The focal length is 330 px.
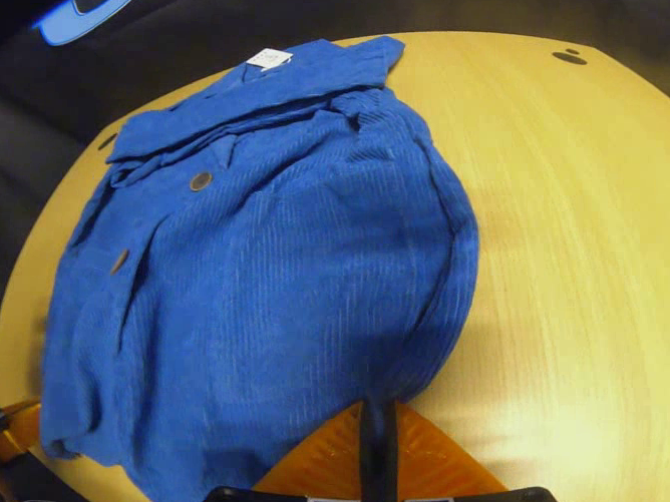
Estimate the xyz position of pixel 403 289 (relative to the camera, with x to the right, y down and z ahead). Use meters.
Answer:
(0.035, 0.022, 0.159)

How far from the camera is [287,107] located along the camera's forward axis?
0.965 feet

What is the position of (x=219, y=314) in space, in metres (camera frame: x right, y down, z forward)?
(-0.068, 0.040, 0.176)

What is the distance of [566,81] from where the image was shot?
0.263 metres

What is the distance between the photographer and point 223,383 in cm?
15.1

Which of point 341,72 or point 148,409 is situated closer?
point 148,409

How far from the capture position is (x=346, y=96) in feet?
0.901

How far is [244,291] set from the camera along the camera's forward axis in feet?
0.591

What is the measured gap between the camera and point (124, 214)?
29.6 centimetres

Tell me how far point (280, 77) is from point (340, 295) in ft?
1.171

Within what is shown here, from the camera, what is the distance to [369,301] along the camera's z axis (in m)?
0.159

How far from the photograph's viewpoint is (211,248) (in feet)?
0.696

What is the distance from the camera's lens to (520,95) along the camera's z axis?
25.3cm

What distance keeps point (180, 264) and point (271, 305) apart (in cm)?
8.6

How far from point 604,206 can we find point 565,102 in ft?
0.561

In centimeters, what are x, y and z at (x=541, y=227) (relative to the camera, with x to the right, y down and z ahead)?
(12.1, -2.0, 16.3)

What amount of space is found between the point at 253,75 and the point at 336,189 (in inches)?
16.19

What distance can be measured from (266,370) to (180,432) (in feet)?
0.240

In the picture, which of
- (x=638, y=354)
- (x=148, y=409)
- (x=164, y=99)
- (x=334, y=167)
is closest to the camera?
(x=638, y=354)

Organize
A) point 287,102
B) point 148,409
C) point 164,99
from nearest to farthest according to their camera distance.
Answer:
point 148,409, point 287,102, point 164,99

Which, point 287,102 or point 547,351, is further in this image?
point 287,102

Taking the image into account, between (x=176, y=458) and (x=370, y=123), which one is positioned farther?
(x=370, y=123)

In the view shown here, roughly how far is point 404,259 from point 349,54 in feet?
1.320
